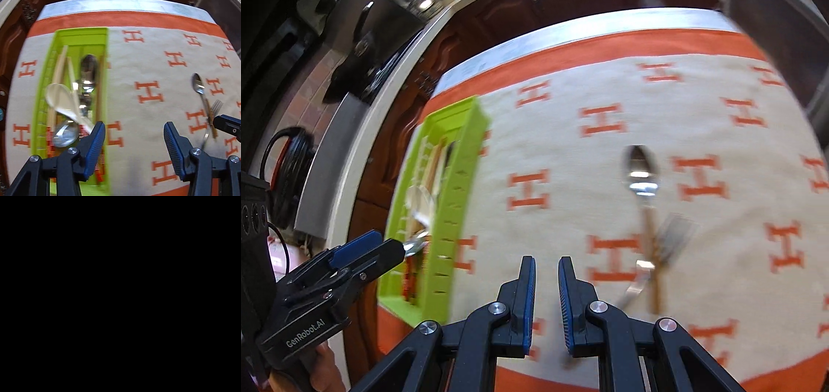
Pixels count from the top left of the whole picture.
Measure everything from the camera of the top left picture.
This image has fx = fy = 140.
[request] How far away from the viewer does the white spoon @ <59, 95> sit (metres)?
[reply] 0.212 m
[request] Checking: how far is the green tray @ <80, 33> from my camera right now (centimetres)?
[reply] 25.4 cm
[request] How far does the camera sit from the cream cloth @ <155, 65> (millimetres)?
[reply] 277 mm
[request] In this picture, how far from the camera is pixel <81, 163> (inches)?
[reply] 3.0 in
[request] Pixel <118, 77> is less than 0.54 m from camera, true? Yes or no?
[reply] Yes
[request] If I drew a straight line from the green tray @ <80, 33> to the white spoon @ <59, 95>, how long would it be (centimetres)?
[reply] 14.0 cm
